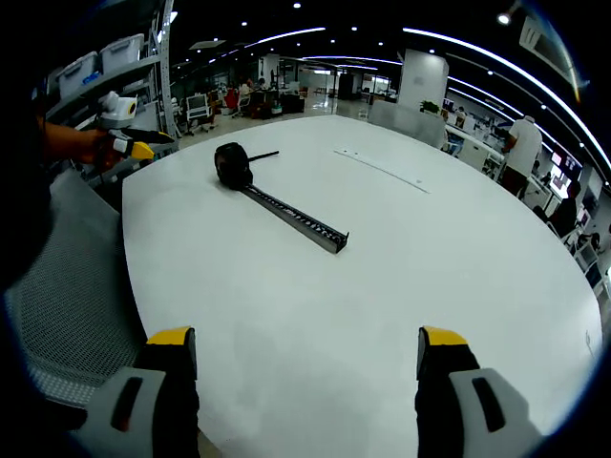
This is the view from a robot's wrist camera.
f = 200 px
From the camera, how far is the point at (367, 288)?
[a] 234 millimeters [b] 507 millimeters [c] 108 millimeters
[a]
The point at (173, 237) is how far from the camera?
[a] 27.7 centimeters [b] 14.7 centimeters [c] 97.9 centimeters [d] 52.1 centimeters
[a]
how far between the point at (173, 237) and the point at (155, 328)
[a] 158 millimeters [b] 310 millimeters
[a]
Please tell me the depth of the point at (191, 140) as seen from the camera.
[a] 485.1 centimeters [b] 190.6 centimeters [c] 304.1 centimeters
[c]
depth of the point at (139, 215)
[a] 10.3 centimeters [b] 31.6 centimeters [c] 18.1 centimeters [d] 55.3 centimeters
[b]
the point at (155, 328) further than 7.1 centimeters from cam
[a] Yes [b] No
[a]
